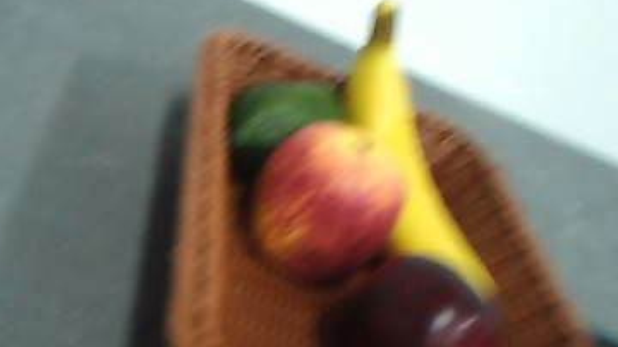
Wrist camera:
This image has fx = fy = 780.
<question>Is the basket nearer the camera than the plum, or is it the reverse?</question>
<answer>basket</answer>
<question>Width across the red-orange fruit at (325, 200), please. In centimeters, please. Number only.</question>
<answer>7.0</answer>
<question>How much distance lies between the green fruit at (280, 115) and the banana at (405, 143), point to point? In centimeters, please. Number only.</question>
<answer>7.4</answer>
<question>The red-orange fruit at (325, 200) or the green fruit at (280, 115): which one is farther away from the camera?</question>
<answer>green fruit</answer>
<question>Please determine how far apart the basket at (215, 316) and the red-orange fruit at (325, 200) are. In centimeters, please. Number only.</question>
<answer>11.5</answer>
